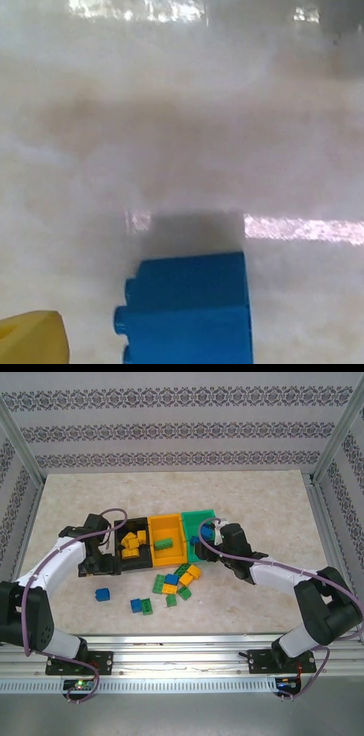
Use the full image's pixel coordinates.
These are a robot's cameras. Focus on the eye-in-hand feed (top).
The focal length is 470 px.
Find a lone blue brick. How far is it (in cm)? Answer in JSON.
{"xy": [189, 320], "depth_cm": 14.4}
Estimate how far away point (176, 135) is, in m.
0.156
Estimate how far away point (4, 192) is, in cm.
16.2
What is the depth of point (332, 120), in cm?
15.5
